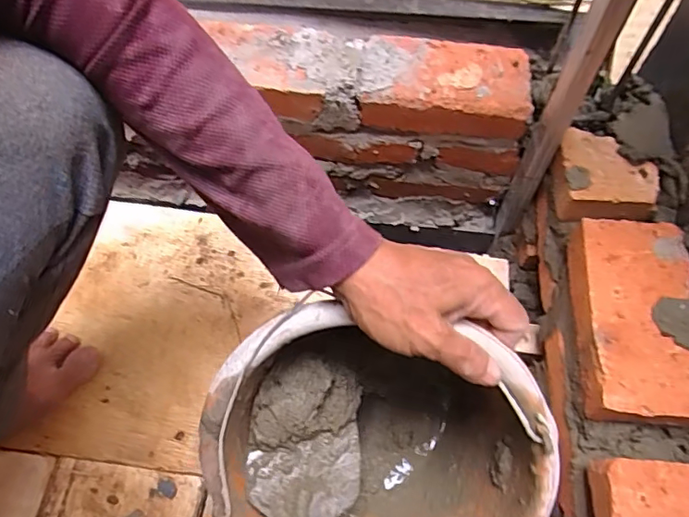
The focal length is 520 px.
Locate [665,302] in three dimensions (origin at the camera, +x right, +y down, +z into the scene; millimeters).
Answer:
(290, 40, 457)

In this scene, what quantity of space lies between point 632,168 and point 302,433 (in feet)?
1.396

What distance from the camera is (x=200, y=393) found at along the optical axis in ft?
1.828

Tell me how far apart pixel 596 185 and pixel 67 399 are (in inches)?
23.25

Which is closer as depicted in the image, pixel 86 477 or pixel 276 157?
pixel 276 157

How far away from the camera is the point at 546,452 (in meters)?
0.340

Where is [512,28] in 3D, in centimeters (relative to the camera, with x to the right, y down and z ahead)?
(21.5, -29.3, 66.0)

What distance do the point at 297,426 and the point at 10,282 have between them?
0.698 feet

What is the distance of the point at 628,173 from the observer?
1.744ft

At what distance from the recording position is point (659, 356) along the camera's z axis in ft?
1.443

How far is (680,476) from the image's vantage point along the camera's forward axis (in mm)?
395

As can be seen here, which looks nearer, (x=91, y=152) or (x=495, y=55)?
(x=91, y=152)

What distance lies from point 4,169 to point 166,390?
345 millimetres

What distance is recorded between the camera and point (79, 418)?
544 millimetres

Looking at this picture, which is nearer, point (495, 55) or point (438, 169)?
point (495, 55)

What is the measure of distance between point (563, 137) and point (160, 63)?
1.421 feet

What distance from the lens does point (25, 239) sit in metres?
0.286

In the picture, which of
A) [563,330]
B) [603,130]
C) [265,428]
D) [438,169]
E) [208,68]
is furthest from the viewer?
[438,169]

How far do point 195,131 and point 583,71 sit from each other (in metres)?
0.371

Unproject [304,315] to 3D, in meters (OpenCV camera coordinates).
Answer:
(-0.025, 0.037, 0.336)

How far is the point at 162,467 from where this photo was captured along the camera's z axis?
523mm

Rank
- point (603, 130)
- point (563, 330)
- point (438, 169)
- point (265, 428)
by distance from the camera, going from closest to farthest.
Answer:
point (265, 428) < point (563, 330) < point (603, 130) < point (438, 169)

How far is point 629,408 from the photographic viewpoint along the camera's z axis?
1.386 feet
